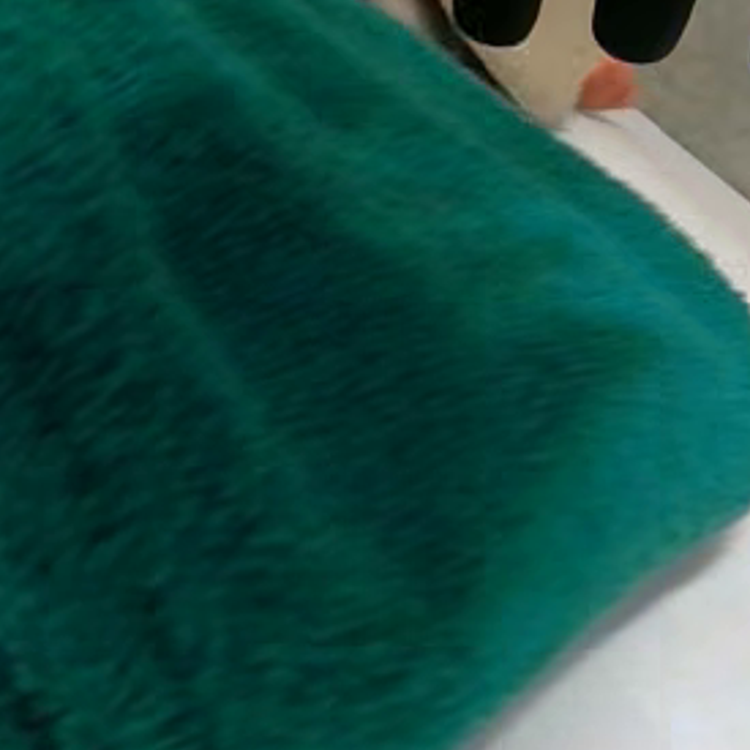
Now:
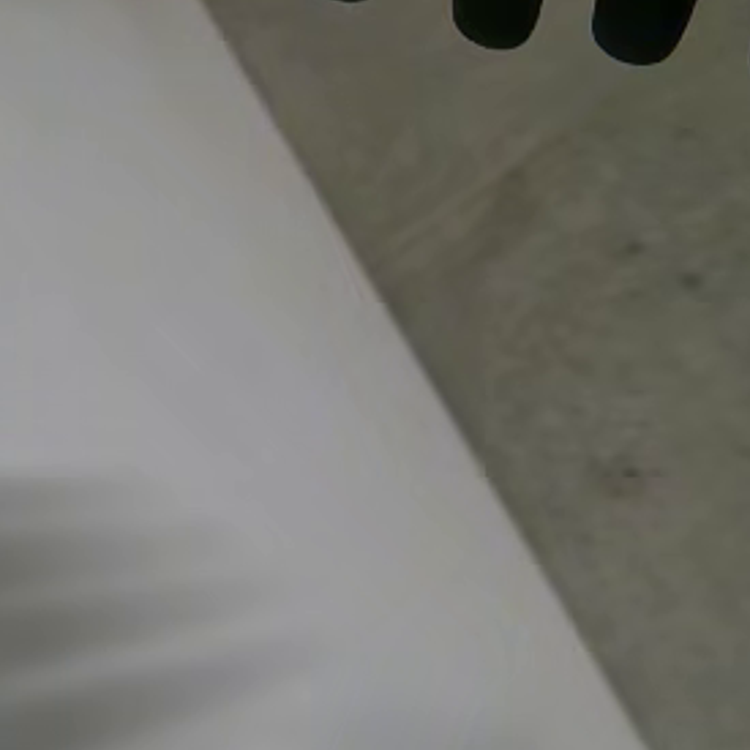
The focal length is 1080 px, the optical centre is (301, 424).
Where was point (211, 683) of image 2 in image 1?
out of view
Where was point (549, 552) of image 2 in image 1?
out of view
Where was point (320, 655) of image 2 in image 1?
out of view
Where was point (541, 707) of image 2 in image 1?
out of view
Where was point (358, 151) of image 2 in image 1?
out of view
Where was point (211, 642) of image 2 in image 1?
out of view
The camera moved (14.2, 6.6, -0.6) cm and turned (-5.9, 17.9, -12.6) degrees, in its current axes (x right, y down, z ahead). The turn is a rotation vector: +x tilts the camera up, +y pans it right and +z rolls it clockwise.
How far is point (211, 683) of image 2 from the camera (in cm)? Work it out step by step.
Match in image 1: out of view, so can't triangulate
Estimated depth ≈ 31.6 cm
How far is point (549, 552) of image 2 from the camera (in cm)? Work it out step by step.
Match in image 1: out of view, so can't triangulate
Estimated depth ≈ 66.6 cm
